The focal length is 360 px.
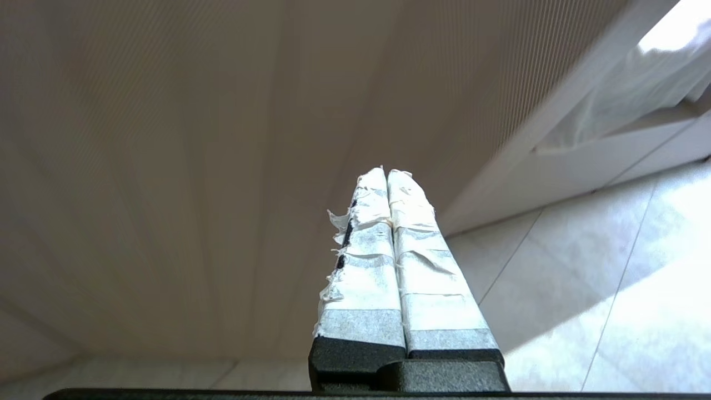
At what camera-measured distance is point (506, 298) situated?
3.402 ft

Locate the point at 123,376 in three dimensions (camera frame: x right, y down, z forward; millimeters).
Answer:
(-460, 342, 699)

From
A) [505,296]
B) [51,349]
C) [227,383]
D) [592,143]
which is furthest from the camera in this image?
[505,296]

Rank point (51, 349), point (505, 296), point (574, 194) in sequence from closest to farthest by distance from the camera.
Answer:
point (51, 349) → point (505, 296) → point (574, 194)

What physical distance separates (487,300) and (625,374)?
0.430m

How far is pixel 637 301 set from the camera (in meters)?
1.152

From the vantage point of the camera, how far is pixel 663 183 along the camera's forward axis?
5.120 ft

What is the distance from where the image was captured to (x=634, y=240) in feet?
4.303

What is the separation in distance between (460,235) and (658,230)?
88.2cm

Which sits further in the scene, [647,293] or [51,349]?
[647,293]

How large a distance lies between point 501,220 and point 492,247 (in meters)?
0.125

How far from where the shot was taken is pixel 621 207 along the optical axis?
1.399 metres

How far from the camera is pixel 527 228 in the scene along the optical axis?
1220 millimetres

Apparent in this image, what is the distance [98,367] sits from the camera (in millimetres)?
697

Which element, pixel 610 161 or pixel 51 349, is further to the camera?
pixel 610 161

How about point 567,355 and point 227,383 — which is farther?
point 567,355

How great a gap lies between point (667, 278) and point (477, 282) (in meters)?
0.767

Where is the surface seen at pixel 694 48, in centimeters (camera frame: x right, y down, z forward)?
(76.5, -35.0, 81.5)

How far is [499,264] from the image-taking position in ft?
3.605

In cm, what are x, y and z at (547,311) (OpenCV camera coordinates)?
(55.8, 31.7, 104.9)

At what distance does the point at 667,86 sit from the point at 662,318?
727 mm

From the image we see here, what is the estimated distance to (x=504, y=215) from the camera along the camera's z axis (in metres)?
1.124

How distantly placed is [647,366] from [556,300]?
0.979 ft
